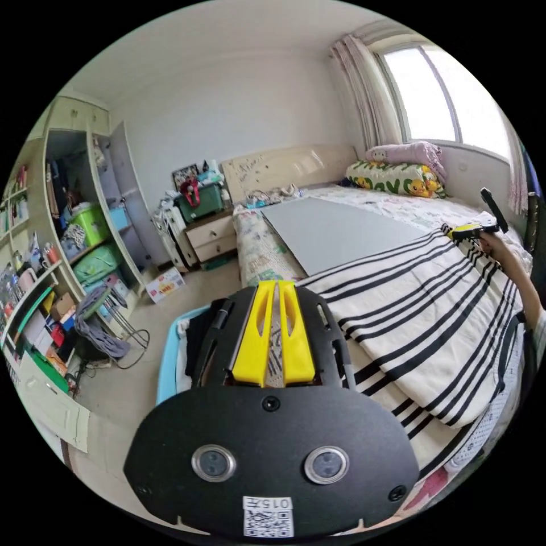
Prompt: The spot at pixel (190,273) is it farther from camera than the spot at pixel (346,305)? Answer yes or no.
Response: yes

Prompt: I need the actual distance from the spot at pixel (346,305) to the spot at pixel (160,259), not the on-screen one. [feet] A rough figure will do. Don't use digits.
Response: twelve feet

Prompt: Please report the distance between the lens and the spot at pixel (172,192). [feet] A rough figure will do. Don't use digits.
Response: seven feet

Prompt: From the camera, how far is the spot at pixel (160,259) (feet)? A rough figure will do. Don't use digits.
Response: nine feet

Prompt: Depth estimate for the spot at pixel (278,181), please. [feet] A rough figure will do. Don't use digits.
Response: nine feet

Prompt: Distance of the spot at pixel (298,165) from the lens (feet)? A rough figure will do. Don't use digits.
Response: nine feet

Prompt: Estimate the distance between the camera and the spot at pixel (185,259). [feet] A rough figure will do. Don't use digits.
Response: eight feet

